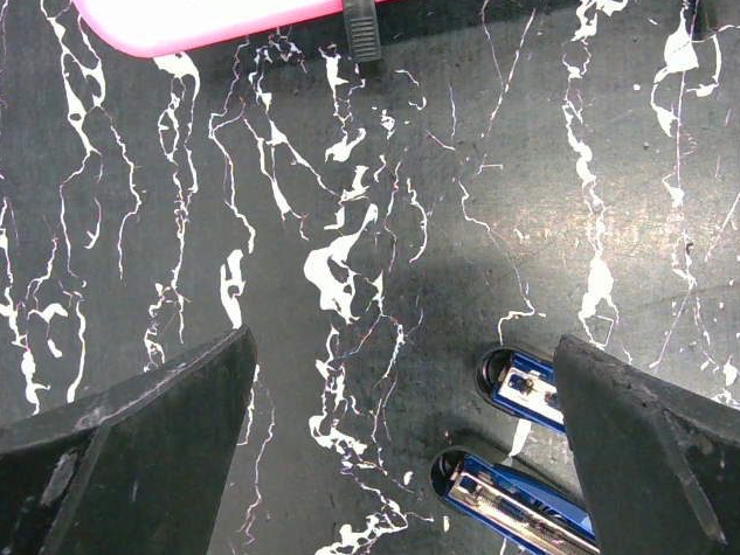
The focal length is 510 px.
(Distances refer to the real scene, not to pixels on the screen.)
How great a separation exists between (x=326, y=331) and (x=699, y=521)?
19.5 centimetres

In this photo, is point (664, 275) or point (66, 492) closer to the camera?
point (66, 492)

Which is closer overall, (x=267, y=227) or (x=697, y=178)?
(x=697, y=178)

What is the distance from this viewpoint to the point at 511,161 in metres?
0.230

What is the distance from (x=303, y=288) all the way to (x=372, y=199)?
56 millimetres

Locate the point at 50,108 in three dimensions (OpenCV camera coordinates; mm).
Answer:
(-173, -92, 286)

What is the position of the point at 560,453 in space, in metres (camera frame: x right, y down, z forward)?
(0.089, 0.082, 0.227)

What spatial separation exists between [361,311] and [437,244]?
0.161 ft

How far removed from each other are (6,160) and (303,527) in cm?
25.7

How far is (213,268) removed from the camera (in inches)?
10.48

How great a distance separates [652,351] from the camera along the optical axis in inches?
8.53

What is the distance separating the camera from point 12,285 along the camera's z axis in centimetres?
29.5

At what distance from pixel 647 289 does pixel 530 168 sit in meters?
0.076

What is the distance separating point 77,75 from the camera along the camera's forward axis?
28.2cm

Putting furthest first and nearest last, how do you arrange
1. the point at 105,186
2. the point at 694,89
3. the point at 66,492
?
1. the point at 105,186
2. the point at 694,89
3. the point at 66,492

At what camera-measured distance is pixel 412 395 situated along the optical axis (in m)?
0.243

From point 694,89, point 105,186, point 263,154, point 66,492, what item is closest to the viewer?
point 66,492

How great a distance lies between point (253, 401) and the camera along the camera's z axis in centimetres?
26.3

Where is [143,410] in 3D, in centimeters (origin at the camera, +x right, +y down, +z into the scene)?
(-4.0, 2.4, 9.2)

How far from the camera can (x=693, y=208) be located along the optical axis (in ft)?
0.694

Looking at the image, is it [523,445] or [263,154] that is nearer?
[523,445]

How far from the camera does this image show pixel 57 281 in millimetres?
288

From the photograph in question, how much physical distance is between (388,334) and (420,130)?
99mm
